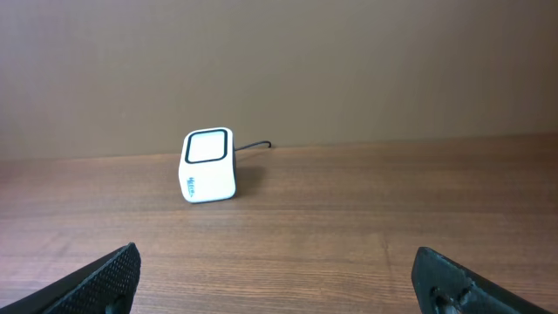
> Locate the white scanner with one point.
column 207, row 164
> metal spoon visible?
no
